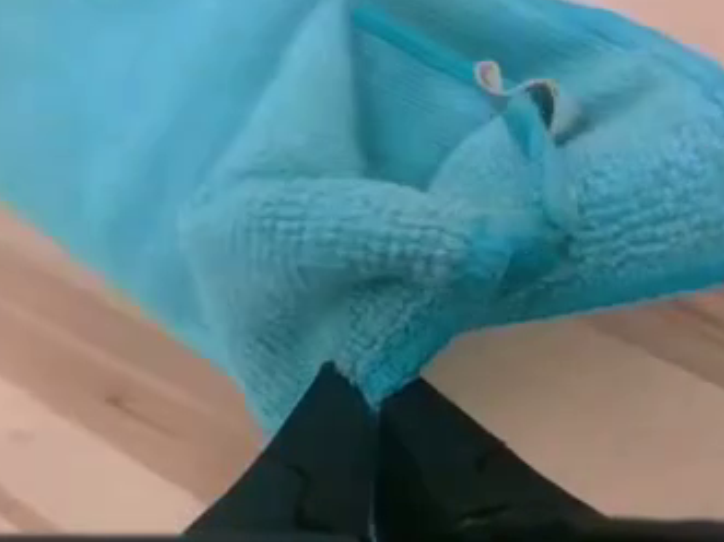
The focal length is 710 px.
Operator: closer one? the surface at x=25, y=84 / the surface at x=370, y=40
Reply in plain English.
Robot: From the camera's viewpoint, the closer of the surface at x=25, y=84 and the surface at x=370, y=40 is the surface at x=370, y=40.
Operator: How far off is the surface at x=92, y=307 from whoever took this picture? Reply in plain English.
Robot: The camera sees the surface at x=92, y=307 at a depth of 0.195 m.
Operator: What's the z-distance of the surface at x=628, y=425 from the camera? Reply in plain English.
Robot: The surface at x=628, y=425 sits 0.164 m from the camera.
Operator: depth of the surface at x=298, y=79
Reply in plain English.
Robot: The photo places the surface at x=298, y=79 at a depth of 0.155 m.
